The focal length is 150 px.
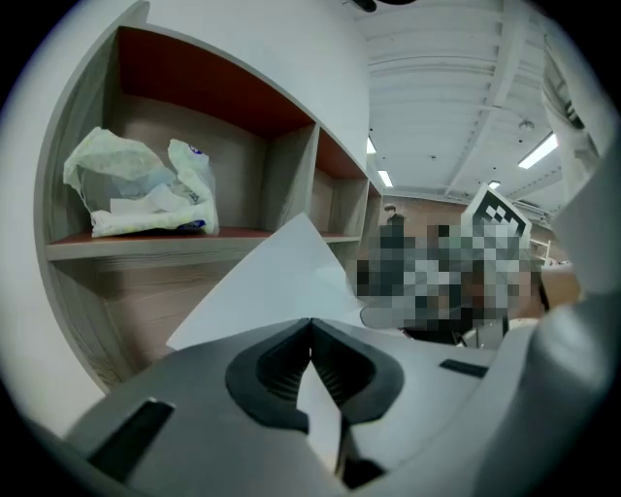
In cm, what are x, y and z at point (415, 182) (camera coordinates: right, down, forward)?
(321.4, -200.2, 365.5)

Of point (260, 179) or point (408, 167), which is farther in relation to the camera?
point (408, 167)

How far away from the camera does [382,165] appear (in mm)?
3261

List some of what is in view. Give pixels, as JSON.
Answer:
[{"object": "sheet", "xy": [281, 281]}, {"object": "crumpled plastic bag", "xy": [147, 188]}]

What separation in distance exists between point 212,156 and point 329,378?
0.336 metres

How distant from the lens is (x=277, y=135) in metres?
0.257

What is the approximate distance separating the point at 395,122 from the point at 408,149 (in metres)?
0.898

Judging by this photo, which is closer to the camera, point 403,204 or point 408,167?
point 408,167

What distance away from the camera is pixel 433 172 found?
276.7cm

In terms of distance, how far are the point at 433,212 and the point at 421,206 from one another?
0.414 metres

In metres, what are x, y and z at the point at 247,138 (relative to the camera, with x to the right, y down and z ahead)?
(-0.127, -0.225, 0.245)

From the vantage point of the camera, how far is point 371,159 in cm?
295.9

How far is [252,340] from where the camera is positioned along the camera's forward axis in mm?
69

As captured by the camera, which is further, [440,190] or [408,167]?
[440,190]

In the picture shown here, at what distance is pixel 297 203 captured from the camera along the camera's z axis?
24.3 cm

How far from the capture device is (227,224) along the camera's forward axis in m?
0.260

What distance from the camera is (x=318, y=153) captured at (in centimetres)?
33.0

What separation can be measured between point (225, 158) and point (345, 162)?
0.297 meters
